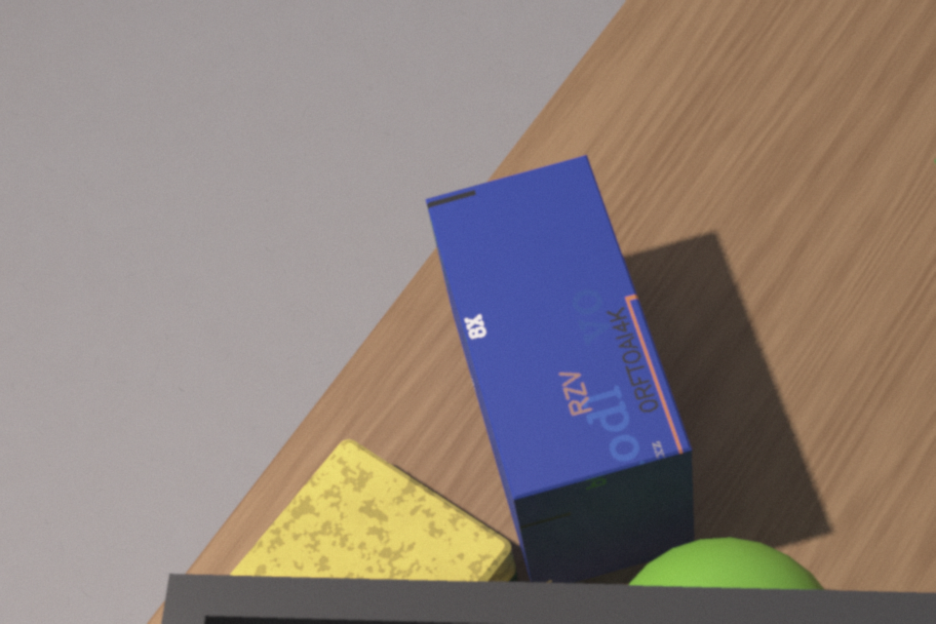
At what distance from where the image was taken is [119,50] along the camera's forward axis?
6.453 ft

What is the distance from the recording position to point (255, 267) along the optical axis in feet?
5.93

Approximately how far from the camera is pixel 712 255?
0.72 meters

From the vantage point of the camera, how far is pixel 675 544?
65.1 cm

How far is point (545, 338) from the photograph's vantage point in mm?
618

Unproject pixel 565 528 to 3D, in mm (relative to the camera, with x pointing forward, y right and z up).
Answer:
(618, 32, -71)

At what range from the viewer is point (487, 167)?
183.7 cm

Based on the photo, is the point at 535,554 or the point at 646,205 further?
the point at 646,205

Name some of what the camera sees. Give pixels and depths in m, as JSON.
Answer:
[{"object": "box", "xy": [565, 372], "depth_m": 0.611}]

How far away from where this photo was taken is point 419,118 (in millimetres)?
1877

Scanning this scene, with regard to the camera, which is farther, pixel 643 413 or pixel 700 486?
pixel 700 486

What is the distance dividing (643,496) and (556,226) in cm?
9.7

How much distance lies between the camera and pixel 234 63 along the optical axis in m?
1.94

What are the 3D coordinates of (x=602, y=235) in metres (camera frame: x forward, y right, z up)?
(0.636, 0.045, 0.026)

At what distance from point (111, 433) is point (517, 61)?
1.802ft

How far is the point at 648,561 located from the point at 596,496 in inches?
2.52

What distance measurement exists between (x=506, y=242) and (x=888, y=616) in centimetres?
25.9

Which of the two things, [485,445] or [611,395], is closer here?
[611,395]
